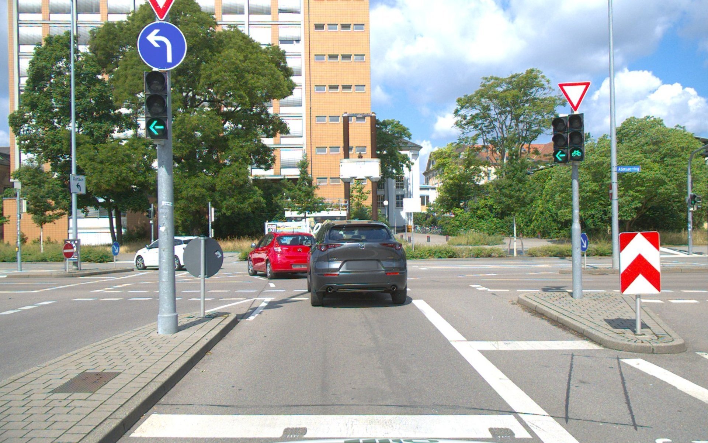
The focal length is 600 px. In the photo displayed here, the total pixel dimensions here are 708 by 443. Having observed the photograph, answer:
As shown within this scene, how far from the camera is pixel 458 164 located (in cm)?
7376

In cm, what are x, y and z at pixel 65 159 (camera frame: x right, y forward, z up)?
(-2366, 4780, 444)

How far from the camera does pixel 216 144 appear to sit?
49029 millimetres

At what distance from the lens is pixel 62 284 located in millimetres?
18629

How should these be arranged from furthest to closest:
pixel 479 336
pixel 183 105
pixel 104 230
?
pixel 104 230 > pixel 183 105 > pixel 479 336

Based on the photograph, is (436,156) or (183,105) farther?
(436,156)

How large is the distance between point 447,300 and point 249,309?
3732mm

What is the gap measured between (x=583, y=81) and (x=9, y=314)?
11.3 m

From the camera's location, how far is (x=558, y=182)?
134 feet

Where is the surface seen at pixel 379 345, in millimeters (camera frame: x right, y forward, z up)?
(244, 7445, -1516)

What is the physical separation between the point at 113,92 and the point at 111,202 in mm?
11169

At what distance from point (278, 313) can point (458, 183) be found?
61.5 meters

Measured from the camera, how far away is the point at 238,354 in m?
7.06

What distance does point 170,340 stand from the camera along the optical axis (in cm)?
717

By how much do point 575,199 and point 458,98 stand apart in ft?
82.8

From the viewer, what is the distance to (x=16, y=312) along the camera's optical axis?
11.4m

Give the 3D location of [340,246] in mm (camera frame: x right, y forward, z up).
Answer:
(-334, 10295, -470)

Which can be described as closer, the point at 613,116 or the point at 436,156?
the point at 613,116

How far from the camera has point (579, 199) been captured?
39220mm

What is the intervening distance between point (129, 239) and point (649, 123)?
46.1m

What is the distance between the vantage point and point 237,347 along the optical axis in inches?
288

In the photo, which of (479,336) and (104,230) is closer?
(479,336)

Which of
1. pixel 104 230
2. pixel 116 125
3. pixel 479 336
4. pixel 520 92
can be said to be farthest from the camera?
pixel 520 92
